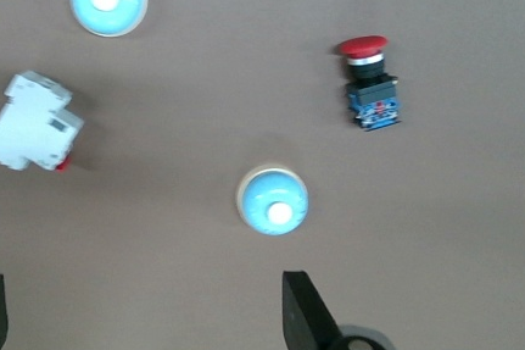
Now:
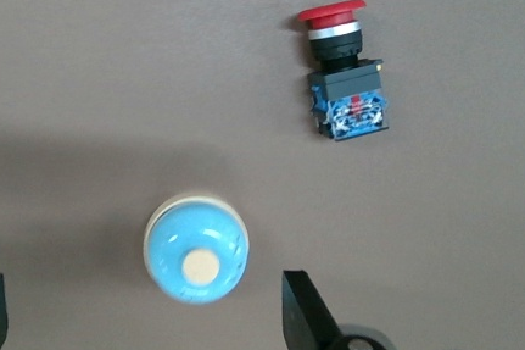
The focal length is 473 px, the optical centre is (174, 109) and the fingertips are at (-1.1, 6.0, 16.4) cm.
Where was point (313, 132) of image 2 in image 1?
[349, 122]
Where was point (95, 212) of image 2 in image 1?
[205, 179]
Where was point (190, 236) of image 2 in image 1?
[271, 194]
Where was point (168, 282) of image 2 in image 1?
[257, 222]
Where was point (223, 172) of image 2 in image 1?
[288, 150]
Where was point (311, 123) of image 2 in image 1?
[348, 116]
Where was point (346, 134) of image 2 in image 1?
[372, 126]
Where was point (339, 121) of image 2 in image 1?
[367, 118]
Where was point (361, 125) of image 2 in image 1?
[382, 120]
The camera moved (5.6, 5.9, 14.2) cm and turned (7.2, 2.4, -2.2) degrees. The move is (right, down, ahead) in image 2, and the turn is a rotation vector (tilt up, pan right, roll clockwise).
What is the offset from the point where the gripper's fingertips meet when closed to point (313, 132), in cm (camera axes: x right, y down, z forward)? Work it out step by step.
In image 1: (349, 122)
Lens distortion: small
Without the rotation = (349, 122) rotated by (-7.2, -2.4, 2.2) degrees = (327, 188)
Disparity in y = 188 − 132 = 56 px
Pixels from centre = 188 − 109 = 79 px
Depth = (focal length × move down − pixels from centre × move ahead) / disparity = (473 × 5.9 − 79 × 14.2) / 56 = (2790.7 − 1121.8) / 56 = 1668.9 / 56 = 29.8 cm
Right of the camera = (x − centre x) × depth / focal length = (313 − 174) × 29.8 / 473 = 8.8 cm
Down from the camera = (y − centre y) × depth / focal length = (132 − 109) × 29.8 / 473 = 1.4 cm
From the fingertips = (right, down, depth) − fingertips = (8.8, 1.4, 29.8) − (-1.1, 6.0, 16.4) = (9.9, -4.6, 13.4) cm
Would closing now pinch that exact spot? no
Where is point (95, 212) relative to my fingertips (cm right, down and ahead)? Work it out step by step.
In image 1: (205, 179)
Lens distortion: small
Without the rotation = (205, 179) rotated by (-7.2, -2.4, 2.2) degrees = (182, 242)
Disparity in x = 182 − 95 = 87 px
Pixels from centre = 182 − 174 = 8 px
Depth = (focal length × move right − pixels from centre × move ahead) / disparity = (473 × 5.6 − 8 × 14.2) / 87 = (2648.8 − 113.6) / 87 = 2535.2 / 87 = 29.1 cm
Right of the camera = (x − centre x) × depth / focal length = (95 − 174) × 29.1 / 473 = -4.9 cm
Down from the camera = (y − centre y) × depth / focal length = (212 − 109) × 29.1 / 473 = 6.3 cm
From the fingertips = (right, down, depth) − fingertips = (-4.9, 6.3, 29.1) − (-1.1, 6.0, 16.4) = (-3.8, 0.3, 12.7) cm
Would closing now pinch that exact spot? no
